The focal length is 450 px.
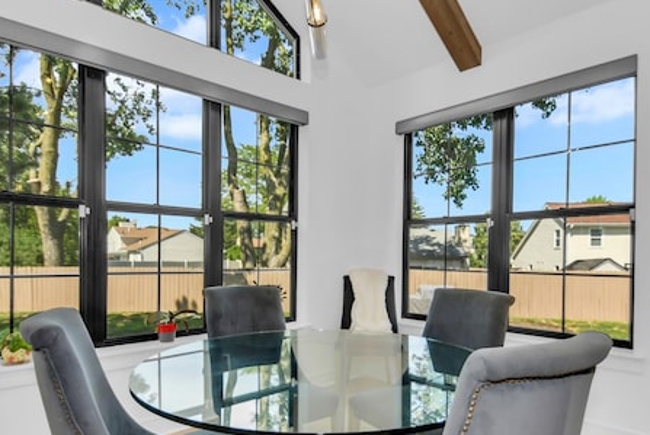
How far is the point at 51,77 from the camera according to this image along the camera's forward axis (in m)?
2.64

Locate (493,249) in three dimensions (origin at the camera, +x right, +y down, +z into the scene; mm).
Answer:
(1316, 256, 3531)

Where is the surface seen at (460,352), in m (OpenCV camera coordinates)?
(0.62, 0.63, 2.05)

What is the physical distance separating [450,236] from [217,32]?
8.04ft

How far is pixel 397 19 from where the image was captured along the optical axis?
374 centimetres

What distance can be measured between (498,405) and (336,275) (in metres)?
3.14

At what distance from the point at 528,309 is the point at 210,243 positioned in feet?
7.78

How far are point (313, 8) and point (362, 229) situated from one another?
8.80 feet

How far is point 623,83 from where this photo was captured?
9.74 feet

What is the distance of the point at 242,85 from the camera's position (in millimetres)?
3402

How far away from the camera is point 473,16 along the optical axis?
3.44 m

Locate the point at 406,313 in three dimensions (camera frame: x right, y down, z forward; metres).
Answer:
(0.75, 0.89, 4.10)

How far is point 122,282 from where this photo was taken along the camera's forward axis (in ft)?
9.31

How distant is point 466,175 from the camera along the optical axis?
3.82m

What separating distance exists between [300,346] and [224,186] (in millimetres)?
1581

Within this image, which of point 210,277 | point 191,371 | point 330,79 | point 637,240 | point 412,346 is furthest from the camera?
point 330,79

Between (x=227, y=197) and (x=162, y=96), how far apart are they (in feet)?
2.67

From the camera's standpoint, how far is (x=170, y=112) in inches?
124

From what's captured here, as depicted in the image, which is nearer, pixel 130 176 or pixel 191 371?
pixel 191 371

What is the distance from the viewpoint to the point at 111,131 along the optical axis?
2863 millimetres

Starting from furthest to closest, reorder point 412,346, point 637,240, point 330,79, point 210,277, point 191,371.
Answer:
point 330,79 > point 210,277 > point 637,240 > point 412,346 > point 191,371

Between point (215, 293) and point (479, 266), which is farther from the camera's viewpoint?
point (479, 266)

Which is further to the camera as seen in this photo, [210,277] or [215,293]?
[210,277]
